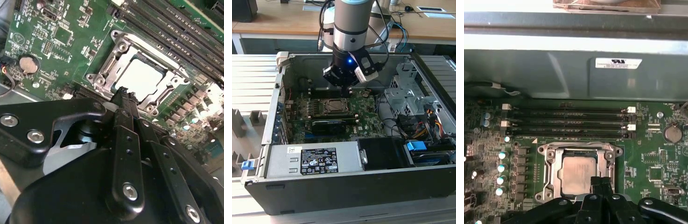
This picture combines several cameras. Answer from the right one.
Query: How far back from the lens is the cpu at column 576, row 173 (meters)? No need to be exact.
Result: Approximately 0.21 meters
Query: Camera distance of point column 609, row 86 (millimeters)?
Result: Approximately 179 millimeters
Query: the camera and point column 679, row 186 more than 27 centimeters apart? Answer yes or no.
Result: No
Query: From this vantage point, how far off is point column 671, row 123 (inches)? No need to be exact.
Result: Approximately 9 inches
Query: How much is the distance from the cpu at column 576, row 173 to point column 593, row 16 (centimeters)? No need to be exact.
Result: Approximately 17 centimeters
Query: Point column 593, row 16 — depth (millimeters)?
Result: Approximately 86 millimeters
